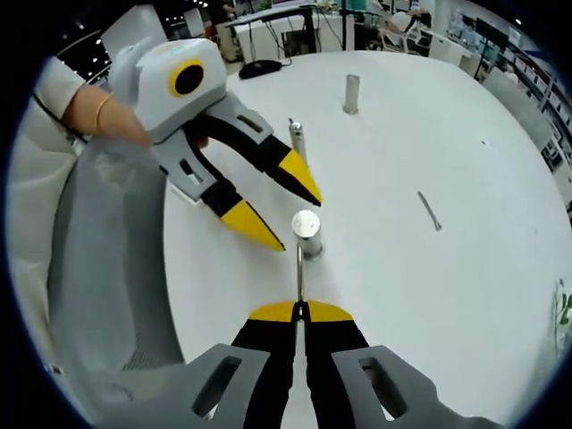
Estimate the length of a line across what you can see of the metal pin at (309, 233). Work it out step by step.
Physical span ≈ 1.6 cm
Opposite edges: (297, 239), (320, 230)
Span in the image = √((320 − 297)² + (239 − 230)²) = 25 px
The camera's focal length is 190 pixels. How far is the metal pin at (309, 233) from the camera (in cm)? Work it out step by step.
Distance = focal length × physical span / span in the image = 190 × 1.6 / 25 = 12.2 cm
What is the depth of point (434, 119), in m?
0.24
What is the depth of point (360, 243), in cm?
17.7
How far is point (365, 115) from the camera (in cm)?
25.4
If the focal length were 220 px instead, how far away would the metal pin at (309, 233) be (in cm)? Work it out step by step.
Distance = focal length × physical span / span in the image = 220 × 1.6 / 25 = 14.1 cm
